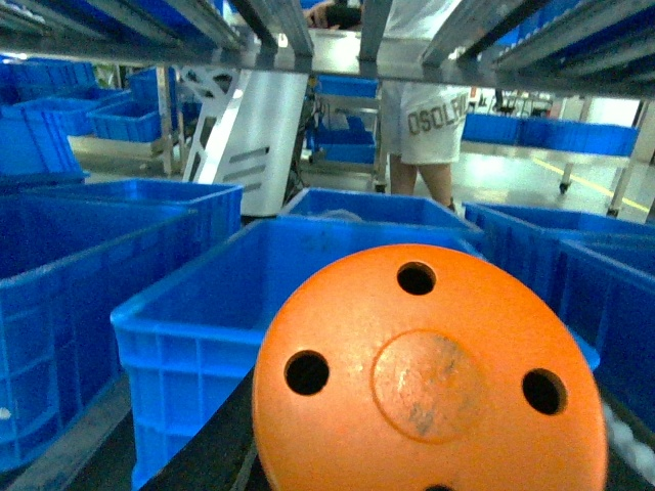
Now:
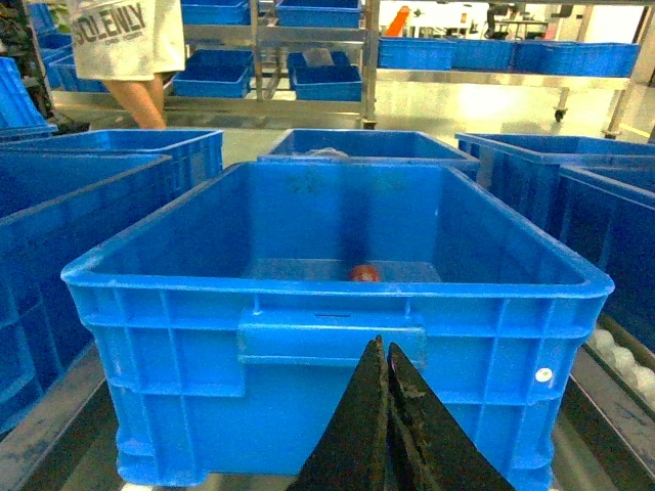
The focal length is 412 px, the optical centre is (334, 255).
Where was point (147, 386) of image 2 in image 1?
[171, 427]
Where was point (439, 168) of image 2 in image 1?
[446, 237]
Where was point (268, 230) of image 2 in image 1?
[282, 284]
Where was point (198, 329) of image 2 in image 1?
[224, 376]
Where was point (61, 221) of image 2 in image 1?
[100, 266]
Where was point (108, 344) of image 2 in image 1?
[141, 384]
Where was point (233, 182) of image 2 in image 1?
[254, 239]
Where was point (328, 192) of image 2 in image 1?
[340, 253]
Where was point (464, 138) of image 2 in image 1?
[470, 208]
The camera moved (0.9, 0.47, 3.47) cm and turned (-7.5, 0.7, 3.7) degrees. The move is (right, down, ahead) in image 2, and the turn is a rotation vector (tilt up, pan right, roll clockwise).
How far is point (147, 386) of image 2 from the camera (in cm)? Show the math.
Match in image 1: (171, 427)
Lens distortion: small
With the camera's turn undone = (171, 427) rotated by (7.5, -0.7, -3.7) degrees = (182, 377)
Parallax in x = 182 - 147 = 35 px
Pixels from centre = 182 - 334 = -152 px
Depth = (focal length * move right - pixels from centre * move ahead) / parallax = (412 * 0.9 - (-152) * 3.47) / 35 = (370.8 - (-527.44)) / 35 = 898.24 / 35 = 25.7 cm
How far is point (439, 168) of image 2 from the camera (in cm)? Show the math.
Match in image 1: (446, 237)
Lens distortion: small
With the camera's turn undone = (446, 237) rotated by (7.5, -0.7, -3.7) degrees = (439, 175)
Parallax in y = 175 - 168 = 7 px, too small to triangulate
Depth ≈ 60.4 cm
